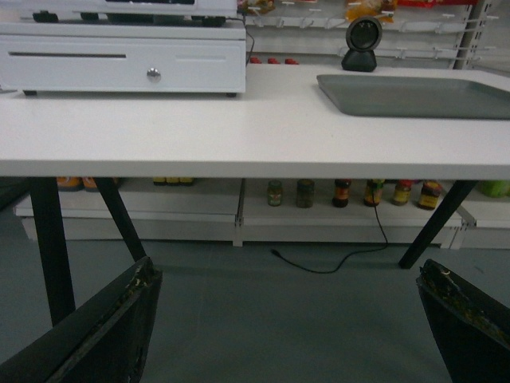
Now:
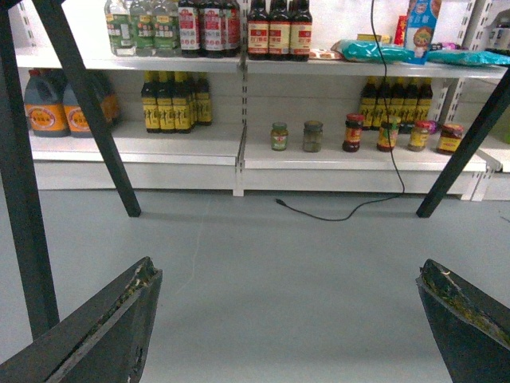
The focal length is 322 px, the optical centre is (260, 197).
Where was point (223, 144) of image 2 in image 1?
[223, 200]
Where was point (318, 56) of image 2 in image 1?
hidden
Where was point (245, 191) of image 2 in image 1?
[243, 242]
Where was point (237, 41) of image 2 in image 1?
hidden
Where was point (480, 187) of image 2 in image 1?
[457, 237]
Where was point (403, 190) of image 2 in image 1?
[386, 241]
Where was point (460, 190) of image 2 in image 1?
[440, 240]
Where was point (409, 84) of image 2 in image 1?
hidden
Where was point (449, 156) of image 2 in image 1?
[428, 211]
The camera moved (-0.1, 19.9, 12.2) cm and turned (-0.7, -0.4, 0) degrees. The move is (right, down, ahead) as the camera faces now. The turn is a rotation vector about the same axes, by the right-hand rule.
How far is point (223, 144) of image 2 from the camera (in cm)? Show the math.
Match in image 1: (223, 200)
Lens distortion: small
Corrected for the turn = (223, 200) rotated by (0.7, 0.4, 0) degrees = (225, 196)
Disparity in y = 196 − 144 = 52 px
Pixels from centre = 196 − 197 = -1 px
Depth = (focal length × move down − pixels from centre × move ahead) ÷ disparity = (322 × 19.9 − (-1) × 12.2) ÷ 52 = (6407.8 − (-12.2)) ÷ 52 = 6420 ÷ 52 = 123.5 cm
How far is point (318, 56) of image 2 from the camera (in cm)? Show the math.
Match in image 1: hidden, so can't triangulate
Estimated depth ≈ 113.8 cm
